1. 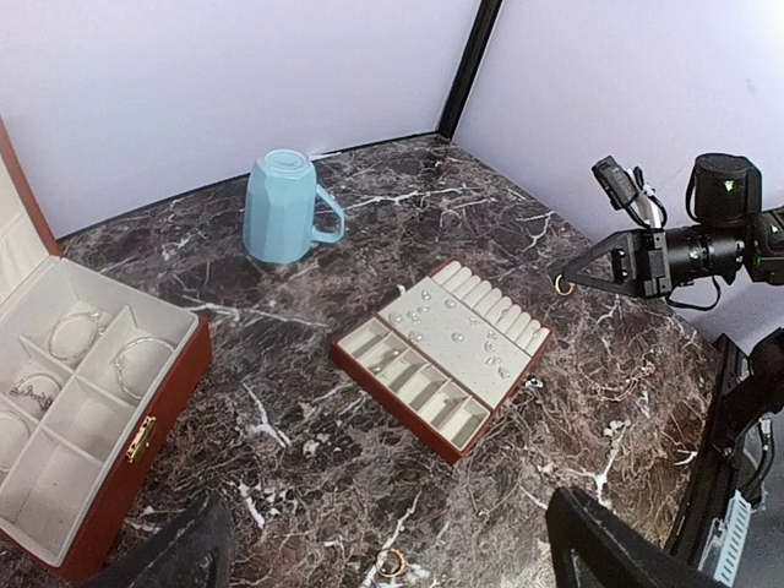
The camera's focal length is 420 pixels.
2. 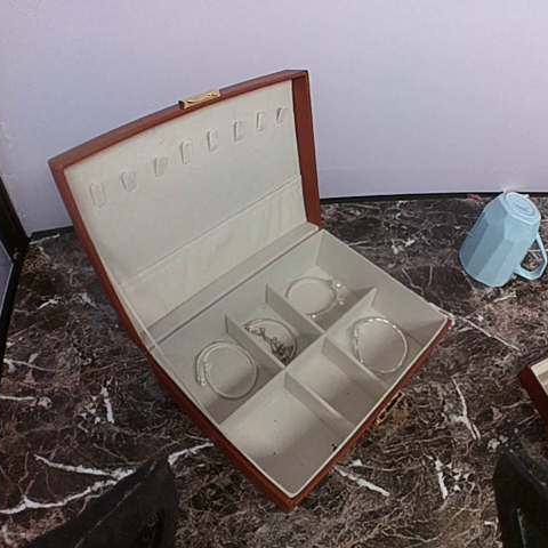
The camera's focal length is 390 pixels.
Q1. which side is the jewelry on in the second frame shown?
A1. right

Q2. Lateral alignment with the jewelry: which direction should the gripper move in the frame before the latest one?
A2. left

